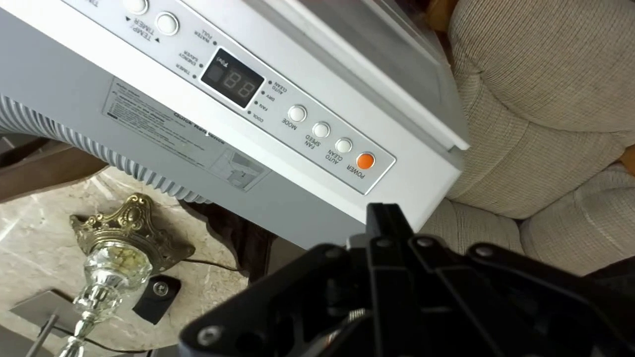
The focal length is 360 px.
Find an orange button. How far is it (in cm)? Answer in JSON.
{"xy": [364, 159], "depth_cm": 33.8}
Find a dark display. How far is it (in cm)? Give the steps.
Pixel: (230, 77)
Edges: (210, 64), (254, 93)
Size in the image = sqrt((254 - 210)**2 + (93 - 64)**2) = 53 px
True size ~ 4.0 cm
Distance from the camera = focal length * true size / size in the image = 360 * 4.0 / 53 = 27.2 cm
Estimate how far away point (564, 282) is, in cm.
10.4
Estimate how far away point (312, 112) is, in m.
0.31
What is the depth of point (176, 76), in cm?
28.3
